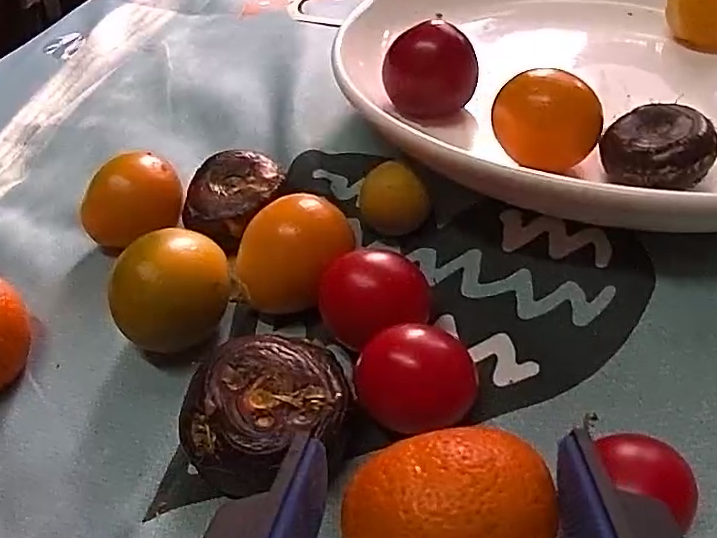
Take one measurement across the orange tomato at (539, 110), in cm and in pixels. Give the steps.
Real span ≈ 3.8 cm
Endpoints: (509, 80), (585, 157)
Span in the image = √((585 − 509)² + (157 − 80)²) = 108 px
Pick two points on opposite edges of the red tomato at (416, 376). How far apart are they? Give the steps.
Real span ≈ 3.0 cm
Endpoints: (356, 389), (473, 365)
Span in the image = √((473 − 356)² + (389 − 365)²) = 119 px
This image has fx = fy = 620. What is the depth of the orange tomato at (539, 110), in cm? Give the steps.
Distance = focal length × real span ÷ span in the image = 620 × 3.8 ÷ 108 = 21.8 cm
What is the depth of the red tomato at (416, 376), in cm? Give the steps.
Distance = focal length × real span ÷ span in the image = 620 × 3.0 ÷ 119 = 15.6 cm
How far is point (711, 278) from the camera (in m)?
0.188
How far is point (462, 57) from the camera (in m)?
0.232
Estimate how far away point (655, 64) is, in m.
0.286
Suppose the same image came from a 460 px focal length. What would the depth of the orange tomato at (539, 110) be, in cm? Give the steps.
Distance = focal length × real span ÷ span in the image = 460 × 3.8 ÷ 108 = 16.2 cm
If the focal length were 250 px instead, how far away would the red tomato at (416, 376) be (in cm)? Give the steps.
Distance = focal length × real span ÷ span in the image = 250 × 3.0 ÷ 119 = 6.3 cm
